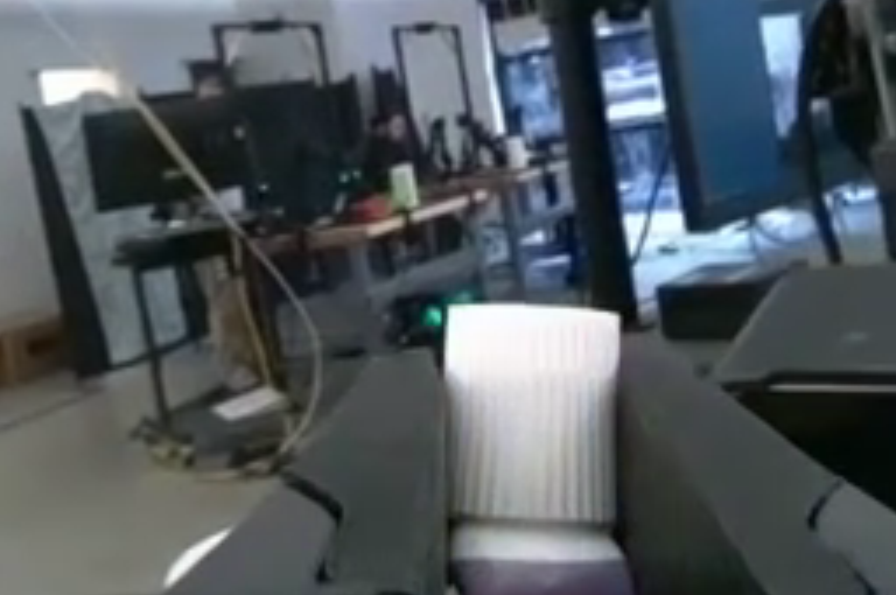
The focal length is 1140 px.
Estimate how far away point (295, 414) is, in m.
4.91
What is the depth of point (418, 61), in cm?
588.3
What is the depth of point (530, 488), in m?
0.09
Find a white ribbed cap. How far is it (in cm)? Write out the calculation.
Pixel: (533, 358)
Edges: (532, 306), (532, 519)
Span in pixels = 519 - 306 = 213 px
True span ~ 1.8 cm
Distance = focal length * true span / span in pixels = 1140 * 1.8 / 213 = 9.6 cm
